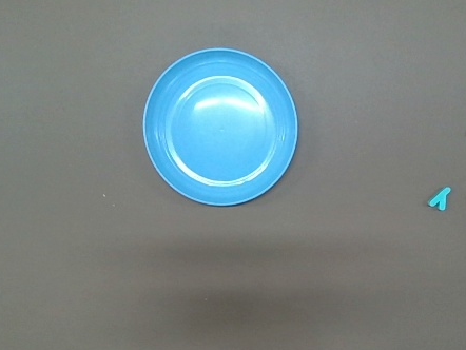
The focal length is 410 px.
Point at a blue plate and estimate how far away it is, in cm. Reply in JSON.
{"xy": [220, 115], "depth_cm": 53.4}
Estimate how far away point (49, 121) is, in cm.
54.2
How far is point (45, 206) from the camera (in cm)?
56.0
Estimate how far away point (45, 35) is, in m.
0.524
